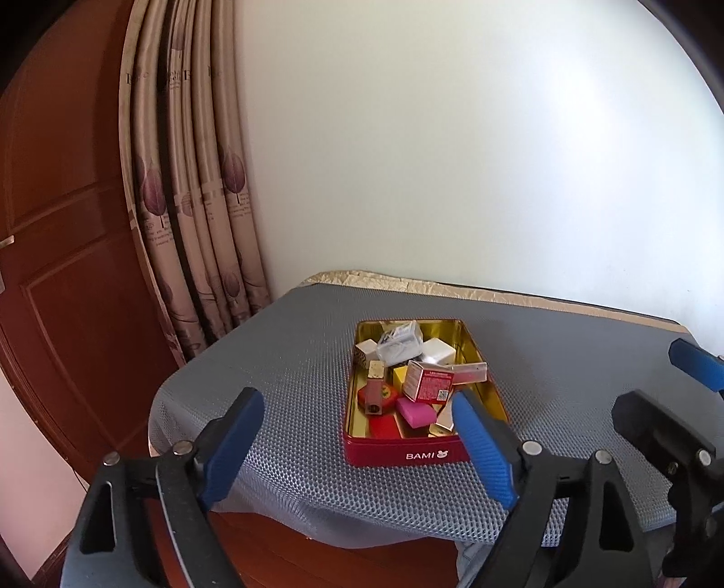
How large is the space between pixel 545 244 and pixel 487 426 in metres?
0.668

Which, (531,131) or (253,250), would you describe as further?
(253,250)

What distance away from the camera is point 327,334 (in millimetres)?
470

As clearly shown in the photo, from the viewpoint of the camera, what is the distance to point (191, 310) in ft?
2.229

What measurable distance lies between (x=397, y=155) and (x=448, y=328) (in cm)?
45.7

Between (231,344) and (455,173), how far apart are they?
60.9 cm

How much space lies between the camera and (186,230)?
2.083 feet

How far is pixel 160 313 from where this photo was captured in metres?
0.605

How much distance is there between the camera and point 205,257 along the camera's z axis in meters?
0.717

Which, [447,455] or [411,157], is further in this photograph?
[411,157]

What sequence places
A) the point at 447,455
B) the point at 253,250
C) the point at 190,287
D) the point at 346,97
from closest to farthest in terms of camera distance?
the point at 447,455, the point at 346,97, the point at 190,287, the point at 253,250

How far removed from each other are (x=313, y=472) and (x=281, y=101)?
888 mm

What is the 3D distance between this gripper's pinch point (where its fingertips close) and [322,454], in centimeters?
17.4

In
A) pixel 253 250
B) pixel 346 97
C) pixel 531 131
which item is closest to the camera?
pixel 531 131

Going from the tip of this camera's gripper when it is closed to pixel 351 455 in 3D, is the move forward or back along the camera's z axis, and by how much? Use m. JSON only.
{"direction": "forward", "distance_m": 0.118}

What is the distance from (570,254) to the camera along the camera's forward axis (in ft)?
1.792

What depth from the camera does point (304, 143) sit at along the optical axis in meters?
0.680

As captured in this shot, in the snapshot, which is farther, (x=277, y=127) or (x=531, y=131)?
(x=277, y=127)

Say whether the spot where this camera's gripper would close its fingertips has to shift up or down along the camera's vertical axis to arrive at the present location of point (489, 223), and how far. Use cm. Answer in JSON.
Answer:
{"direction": "up", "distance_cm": 24.6}

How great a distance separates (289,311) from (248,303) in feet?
1.404

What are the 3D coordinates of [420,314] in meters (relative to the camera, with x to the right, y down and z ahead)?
(0.115, 0.008, 0.522)

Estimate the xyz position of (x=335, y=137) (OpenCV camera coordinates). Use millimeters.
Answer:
(-64, -461, 645)

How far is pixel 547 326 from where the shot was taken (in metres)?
0.452

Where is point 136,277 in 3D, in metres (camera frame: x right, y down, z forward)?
(-0.590, -0.089, 0.567)

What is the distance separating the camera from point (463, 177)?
583 mm

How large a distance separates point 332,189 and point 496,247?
0.457 m

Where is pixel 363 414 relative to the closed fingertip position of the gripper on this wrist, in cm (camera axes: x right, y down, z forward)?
(0.5, 9.3, 19.6)
